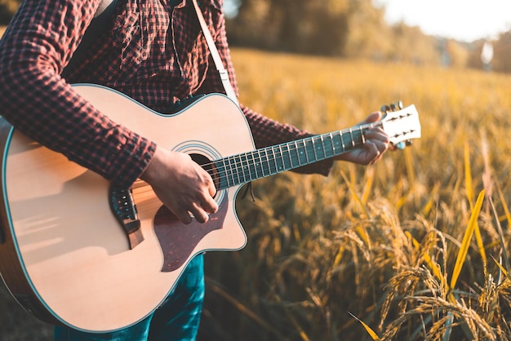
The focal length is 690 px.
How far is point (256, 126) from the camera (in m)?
1.803
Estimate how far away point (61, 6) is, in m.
1.273
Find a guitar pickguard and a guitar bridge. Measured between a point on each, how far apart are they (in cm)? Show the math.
Guitar pickguard: at (183, 235), depth ≈ 154.3 cm
Guitar bridge: at (126, 214), depth ≈ 143.9 cm
Difference across the image ≈ 12.2 cm
Depth difference = 154.3 − 143.9 = 10.4 cm
Straight-line distance = √(difference across the image² + depth difference²) = √(12.2² + 10.4²) = 16.0 cm
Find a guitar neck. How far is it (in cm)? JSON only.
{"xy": [285, 156], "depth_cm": 171.7}
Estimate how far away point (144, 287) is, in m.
1.467
